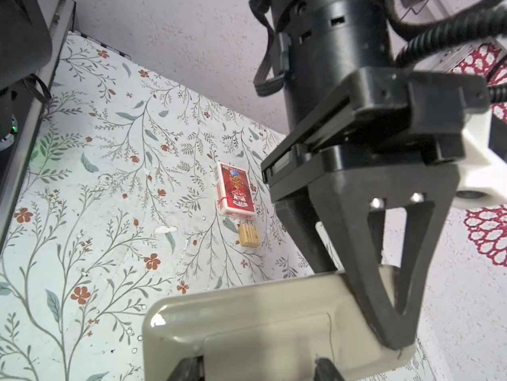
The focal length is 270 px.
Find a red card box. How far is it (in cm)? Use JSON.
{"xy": [235, 190], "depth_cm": 43.8}
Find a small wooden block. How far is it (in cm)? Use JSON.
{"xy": [247, 236], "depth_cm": 41.5}
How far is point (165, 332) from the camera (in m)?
0.100
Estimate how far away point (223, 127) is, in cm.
53.8
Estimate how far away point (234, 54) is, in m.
0.578
